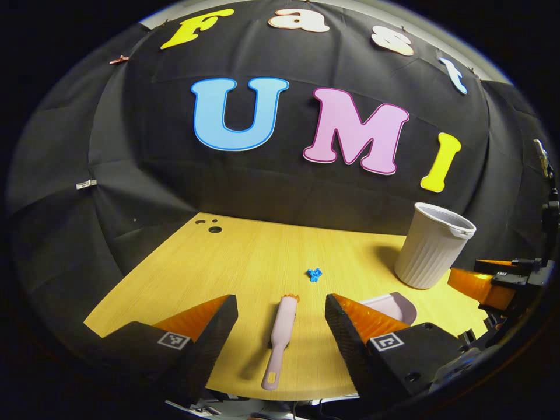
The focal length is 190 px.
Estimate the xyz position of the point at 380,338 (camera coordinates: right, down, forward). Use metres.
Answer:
(0.051, 0.074, 0.062)

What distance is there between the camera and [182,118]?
53.7cm

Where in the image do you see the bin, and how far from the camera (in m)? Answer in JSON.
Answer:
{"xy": [434, 244], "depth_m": 0.330}

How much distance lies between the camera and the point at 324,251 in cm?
58.7

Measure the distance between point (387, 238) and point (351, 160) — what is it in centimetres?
40.4

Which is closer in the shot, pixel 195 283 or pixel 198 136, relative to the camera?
pixel 195 283

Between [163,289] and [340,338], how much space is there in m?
0.420

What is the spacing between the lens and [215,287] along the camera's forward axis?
15.29 inches

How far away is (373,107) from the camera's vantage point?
0.477 m

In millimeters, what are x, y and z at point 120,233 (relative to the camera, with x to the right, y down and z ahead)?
(-654, 105, 553)

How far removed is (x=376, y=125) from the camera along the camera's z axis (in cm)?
50.7

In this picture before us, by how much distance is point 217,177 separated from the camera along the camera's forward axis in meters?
0.654

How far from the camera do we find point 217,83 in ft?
1.518

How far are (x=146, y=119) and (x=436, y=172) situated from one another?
1.188 meters

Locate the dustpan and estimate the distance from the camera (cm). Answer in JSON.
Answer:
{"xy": [393, 304], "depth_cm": 33.9}

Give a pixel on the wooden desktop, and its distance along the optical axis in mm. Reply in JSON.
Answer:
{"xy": [256, 251], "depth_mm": 556}

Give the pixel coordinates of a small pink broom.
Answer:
(279, 335)

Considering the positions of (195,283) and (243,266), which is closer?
(195,283)

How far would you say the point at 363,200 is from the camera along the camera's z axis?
65.8 cm

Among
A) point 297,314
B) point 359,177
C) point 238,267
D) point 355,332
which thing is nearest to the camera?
point 355,332

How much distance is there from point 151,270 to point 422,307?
725mm
